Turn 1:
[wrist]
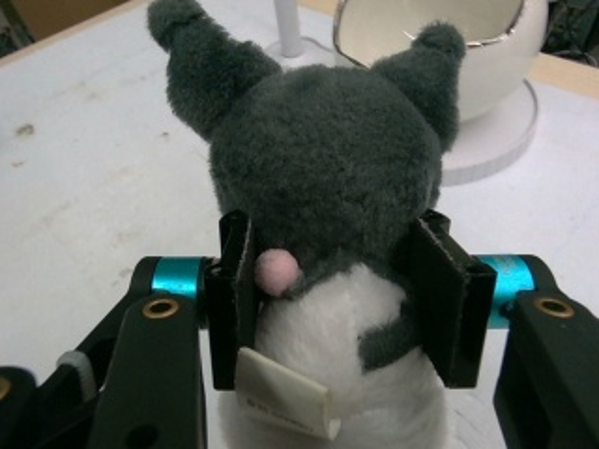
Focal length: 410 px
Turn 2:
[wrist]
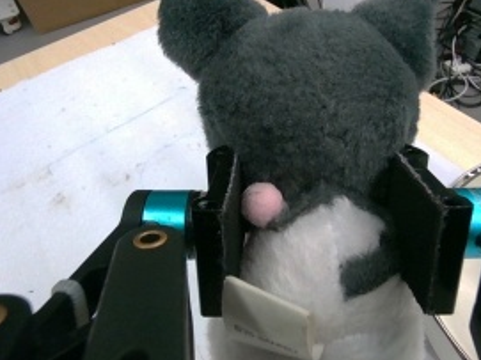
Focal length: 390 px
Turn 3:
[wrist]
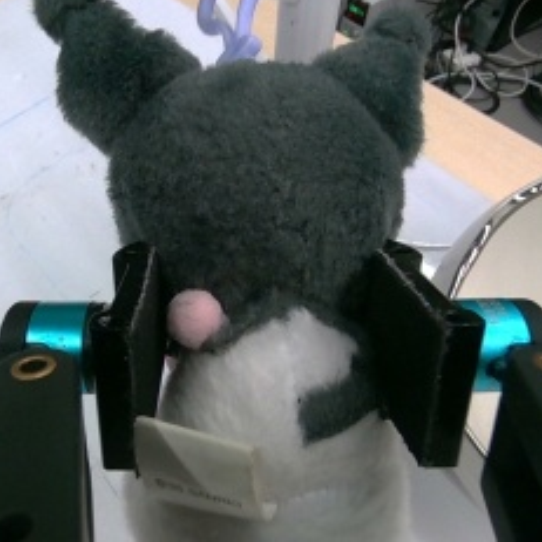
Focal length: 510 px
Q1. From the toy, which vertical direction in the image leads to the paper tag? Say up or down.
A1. Down

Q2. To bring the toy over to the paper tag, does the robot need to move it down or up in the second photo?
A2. Down

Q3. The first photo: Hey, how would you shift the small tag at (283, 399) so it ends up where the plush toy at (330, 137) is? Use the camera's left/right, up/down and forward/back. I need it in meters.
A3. Right by 0.008 metres, up by 0.046 metres, forward by 0.005 metres

